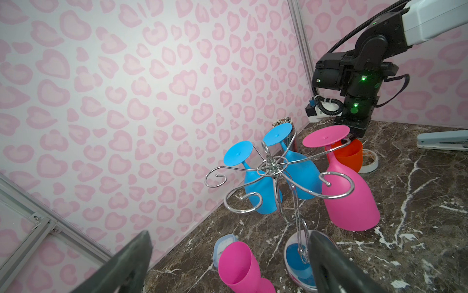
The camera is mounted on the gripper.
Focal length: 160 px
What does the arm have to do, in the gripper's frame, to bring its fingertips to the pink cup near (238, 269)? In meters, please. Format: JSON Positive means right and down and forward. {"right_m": 0.03, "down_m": 0.34, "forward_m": 0.17}
